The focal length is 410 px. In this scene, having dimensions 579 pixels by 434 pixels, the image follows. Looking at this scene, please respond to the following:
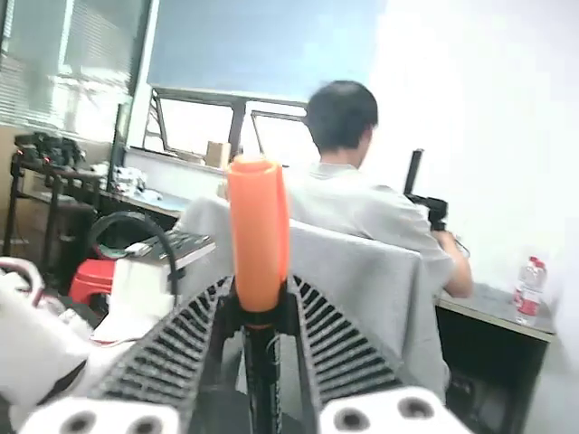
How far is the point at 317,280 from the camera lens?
0.645 m

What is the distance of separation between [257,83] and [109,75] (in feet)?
3.354

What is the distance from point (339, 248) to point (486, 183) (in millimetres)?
1118

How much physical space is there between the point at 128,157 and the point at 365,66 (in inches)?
58.15

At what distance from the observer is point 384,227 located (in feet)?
2.370

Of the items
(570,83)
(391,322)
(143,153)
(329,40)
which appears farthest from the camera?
(143,153)

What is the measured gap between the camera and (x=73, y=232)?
196.9cm

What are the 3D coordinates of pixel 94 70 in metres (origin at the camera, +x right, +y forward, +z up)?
(-1.105, 2.404, 0.825)

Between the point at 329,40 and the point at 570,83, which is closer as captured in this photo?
the point at 570,83

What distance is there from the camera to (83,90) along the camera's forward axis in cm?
237.5

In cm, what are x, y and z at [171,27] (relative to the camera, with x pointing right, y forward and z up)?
(-63.1, 231.0, 103.1)

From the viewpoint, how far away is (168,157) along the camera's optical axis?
7.498ft

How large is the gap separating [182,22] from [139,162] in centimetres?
81.3

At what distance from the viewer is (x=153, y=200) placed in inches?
76.89

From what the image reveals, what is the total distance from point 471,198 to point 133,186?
1.528 metres

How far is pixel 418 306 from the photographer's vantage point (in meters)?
0.623

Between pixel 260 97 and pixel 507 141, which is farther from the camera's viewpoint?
pixel 260 97

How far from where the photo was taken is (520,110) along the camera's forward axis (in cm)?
147.9

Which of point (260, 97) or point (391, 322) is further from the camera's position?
point (260, 97)

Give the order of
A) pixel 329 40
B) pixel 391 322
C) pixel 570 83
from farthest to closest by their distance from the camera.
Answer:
pixel 329 40 → pixel 570 83 → pixel 391 322

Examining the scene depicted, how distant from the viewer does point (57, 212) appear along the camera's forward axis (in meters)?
1.820

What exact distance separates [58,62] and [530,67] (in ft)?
7.575

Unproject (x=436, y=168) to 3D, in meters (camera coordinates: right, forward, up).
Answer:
(0.595, 1.609, 0.168)
